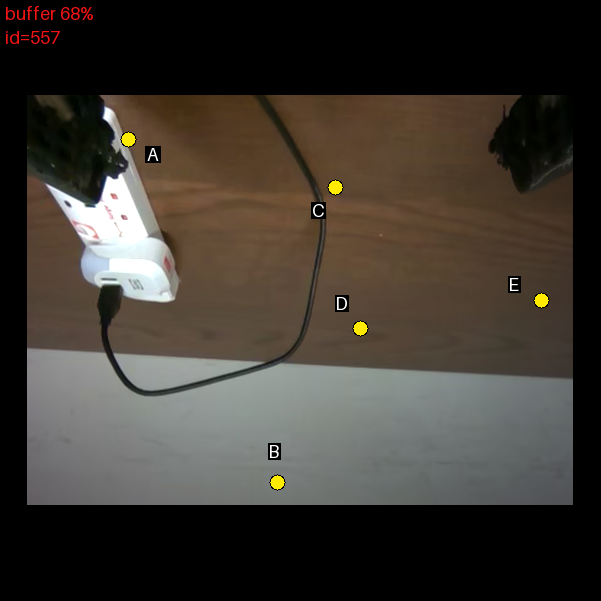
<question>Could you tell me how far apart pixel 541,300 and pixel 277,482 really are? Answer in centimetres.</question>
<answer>40.2 centimetres</answer>
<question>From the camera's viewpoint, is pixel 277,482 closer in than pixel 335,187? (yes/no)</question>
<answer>No</answer>
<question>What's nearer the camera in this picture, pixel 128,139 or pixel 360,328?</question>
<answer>Pixel 128,139</answer>
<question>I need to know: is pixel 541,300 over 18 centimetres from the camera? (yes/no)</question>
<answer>Yes</answer>
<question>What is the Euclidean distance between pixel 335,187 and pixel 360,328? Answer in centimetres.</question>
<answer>23.4 centimetres</answer>
